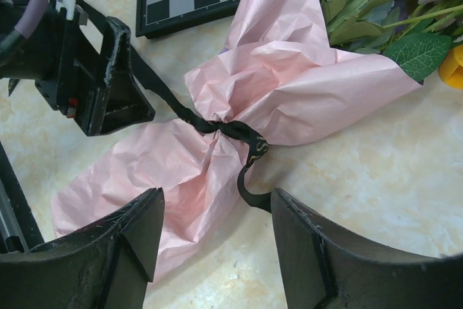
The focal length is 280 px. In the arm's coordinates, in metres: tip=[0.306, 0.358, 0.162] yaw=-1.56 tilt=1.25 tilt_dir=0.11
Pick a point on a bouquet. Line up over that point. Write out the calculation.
Bouquet: pixel (422, 30)
Going straight down, the gripper lands at: (257, 226)
Offset right in the image: about 0.155 m
Offset up in the image: about 0.142 m
Image right, in the arm's axes = (cos(yaw), sin(yaw)) = (cos(-1.56), sin(-1.56)) = (0.011, -1.000)
Image up, in the arm's axes = (-sin(yaw), cos(yaw)) = (1.000, 0.011)
Move = offset right * image right + offset up * image up = 0.155 * (0.011, -1.000) + 0.142 * (1.000, 0.011) = (0.144, -0.153) m
Target = tip + move = (0.306, 0.358) + (0.144, -0.153) = (0.450, 0.205) m
Length of the move = sqrt(0.144^2 + (-0.153)^2) = 0.210 m
Lined up already (within 0.02 m)? 0.210 >= 0.02, so no
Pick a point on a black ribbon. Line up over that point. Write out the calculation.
Black ribbon: pixel (236, 130)
Going straight down, the gripper lands at: (257, 226)
Offset right in the image: about 0.000 m
Offset up in the image: about 0.066 m
Image right, in the arm's axes = (cos(yaw), sin(yaw)) = (cos(-1.56), sin(-1.56)) = (0.011, -1.000)
Image up, in the arm's axes = (-sin(yaw), cos(yaw)) = (1.000, 0.011)
Move = offset right * image right + offset up * image up = 0.000 * (0.011, -1.000) + 0.066 * (1.000, 0.011) = (0.066, 0.001) m
Target = tip + move = (0.306, 0.358) + (0.066, 0.001) = (0.372, 0.359) m
Length of the move = sqrt(0.066^2 + 0.001^2) = 0.066 m
Lined up already (within 0.02 m)? 0.066 >= 0.02, so no
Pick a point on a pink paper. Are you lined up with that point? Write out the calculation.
Pink paper: pixel (283, 84)
Going straight down, the gripper lands at: (257, 226)
Offset right in the image: about 0.040 m
Offset up in the image: about 0.099 m
Image right, in the arm's axes = (cos(yaw), sin(yaw)) = (cos(-1.56), sin(-1.56)) = (0.011, -1.000)
Image up, in the arm's axes = (-sin(yaw), cos(yaw)) = (1.000, 0.011)
Move = offset right * image right + offset up * image up = 0.040 * (0.011, -1.000) + 0.099 * (1.000, 0.011) = (0.099, -0.039) m
Target = tip + move = (0.306, 0.358) + (0.099, -0.039) = (0.405, 0.319) m
Length of the move = sqrt(0.099^2 + (-0.039)^2) = 0.106 m
Lined up (within 0.02 m)? 0.106 >= 0.02, so no
